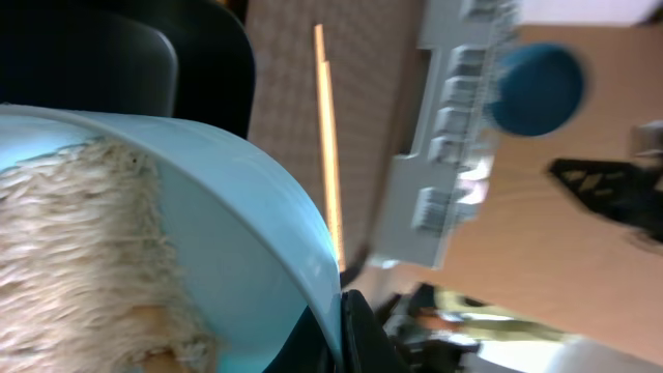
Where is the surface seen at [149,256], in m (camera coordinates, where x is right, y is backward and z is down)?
(-0.070, -0.126, 0.026)

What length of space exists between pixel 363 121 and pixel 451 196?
0.557 ft

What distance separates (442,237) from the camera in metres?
0.456

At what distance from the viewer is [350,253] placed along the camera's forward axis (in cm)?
43.0

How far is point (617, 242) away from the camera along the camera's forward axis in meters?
0.859

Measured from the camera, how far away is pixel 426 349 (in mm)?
551

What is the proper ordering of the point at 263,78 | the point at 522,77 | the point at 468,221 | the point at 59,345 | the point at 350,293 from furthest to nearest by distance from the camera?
the point at 468,221
the point at 522,77
the point at 263,78
the point at 59,345
the point at 350,293

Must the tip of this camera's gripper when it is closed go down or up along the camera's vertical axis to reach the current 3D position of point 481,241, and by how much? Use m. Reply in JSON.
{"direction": "down", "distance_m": 0.130}

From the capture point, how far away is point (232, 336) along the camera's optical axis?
133 millimetres

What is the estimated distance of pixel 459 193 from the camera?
1.463 ft

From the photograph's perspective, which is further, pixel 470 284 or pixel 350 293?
pixel 470 284

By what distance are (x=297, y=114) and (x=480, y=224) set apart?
2.918 ft

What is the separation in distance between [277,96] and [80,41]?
121mm

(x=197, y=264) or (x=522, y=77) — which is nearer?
(x=197, y=264)

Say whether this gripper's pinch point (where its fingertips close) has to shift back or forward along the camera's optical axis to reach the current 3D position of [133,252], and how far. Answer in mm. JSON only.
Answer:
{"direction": "forward", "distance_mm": 29}

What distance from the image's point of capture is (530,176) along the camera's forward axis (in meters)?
0.934

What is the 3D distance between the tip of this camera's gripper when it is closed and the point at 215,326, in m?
0.065

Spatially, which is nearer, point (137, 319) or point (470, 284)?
point (137, 319)

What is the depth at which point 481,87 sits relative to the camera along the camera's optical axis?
42.5cm

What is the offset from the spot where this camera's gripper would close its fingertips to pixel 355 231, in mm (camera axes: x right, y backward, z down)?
(29, -335, 23)

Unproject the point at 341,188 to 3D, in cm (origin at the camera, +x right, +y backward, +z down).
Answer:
(0.8, -36.1, 0.1)

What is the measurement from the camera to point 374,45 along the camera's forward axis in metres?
0.347

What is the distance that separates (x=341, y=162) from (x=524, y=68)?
2.086 feet

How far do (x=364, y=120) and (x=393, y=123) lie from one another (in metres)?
0.099

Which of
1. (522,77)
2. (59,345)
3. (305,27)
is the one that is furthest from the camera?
(522,77)

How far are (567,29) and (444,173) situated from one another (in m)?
0.782

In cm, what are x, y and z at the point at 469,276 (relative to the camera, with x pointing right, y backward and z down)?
(41.3, -102.0, 27.1)
